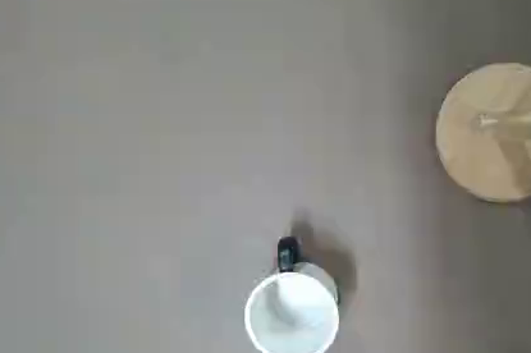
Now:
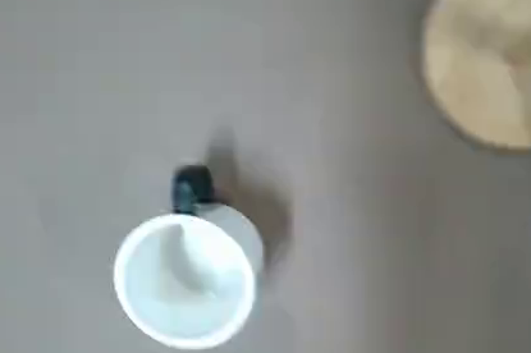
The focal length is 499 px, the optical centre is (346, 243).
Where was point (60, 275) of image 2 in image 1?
[195, 323]
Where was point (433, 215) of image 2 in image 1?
[457, 254]
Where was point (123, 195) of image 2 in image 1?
[237, 262]
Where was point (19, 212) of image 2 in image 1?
[166, 281]
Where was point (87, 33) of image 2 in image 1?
[209, 156]
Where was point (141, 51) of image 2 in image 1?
[245, 164]
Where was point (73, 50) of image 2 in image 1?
[200, 168]
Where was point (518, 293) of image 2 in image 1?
[529, 305]
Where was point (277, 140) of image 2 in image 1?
[341, 213]
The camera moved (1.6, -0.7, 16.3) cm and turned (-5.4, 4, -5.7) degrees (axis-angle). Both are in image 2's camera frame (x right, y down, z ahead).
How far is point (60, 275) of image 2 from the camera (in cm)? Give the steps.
Same point in image 1: (195, 323)
Lens distortion: small
Corrected for the turn = (195, 323) rotated by (5.4, -4, 5.7) degrees = (153, 259)
Disparity in x = 153 - 60 = 93 px
Pixels from centre = 153 - 346 = -193 px
Depth = (focal length · move right - pixels from centre · move ahead) / disparity = (499 · 1.6 - (-193) · 16.3) / 93 = (798.4 - (-3145.9)) / 93 = 3944.3 / 93 = 42.4 cm
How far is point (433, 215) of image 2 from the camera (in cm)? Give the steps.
Same point in image 1: (457, 254)
Lens distortion: small
Corrected for the turn = (457, 254) rotated by (5.4, -4, 5.7) degrees = (422, 216)
Disparity in x = 422 - 433 = -11 px
Pixels from centre = 422 - 346 = 76 px
Depth = (focal length · move right - pixels from centre · move ahead) / disparity = (499 · 1.6 - 76 · 16.3) / (-11) = (798.4 - 1238.8) / (-11) = -440.4 / (-11) = 40.0 cm
